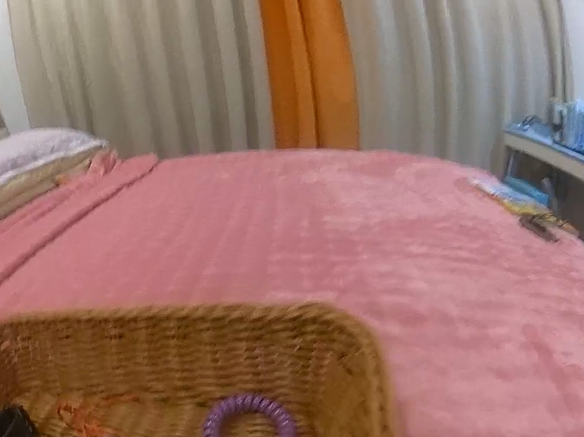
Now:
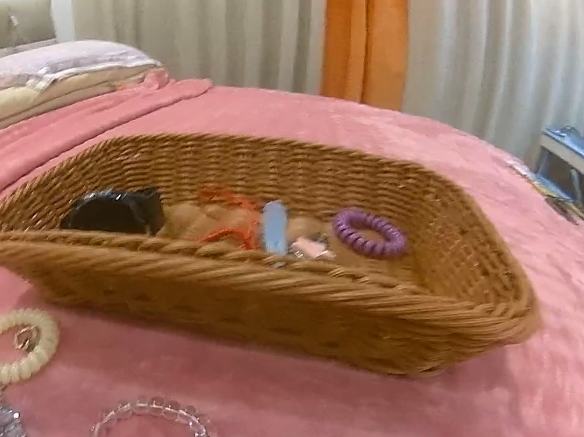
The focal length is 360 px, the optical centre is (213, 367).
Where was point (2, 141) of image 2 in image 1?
out of view
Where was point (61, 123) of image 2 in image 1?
[0, 242]
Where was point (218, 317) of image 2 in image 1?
out of view
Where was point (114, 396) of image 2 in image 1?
out of view
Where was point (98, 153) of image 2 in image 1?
out of view
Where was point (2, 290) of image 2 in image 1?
out of view
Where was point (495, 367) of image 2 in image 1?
out of view
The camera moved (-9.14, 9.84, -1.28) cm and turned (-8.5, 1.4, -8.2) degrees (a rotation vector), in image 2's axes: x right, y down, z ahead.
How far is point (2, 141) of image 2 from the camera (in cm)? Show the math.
Match in image 1: out of view, so can't triangulate
Depth by eye ≈ 48.0 cm
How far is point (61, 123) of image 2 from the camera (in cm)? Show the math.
Match in image 1: (0, 242)
Lens distortion: too large to triangulate
Depth by eye ≈ 55.9 cm
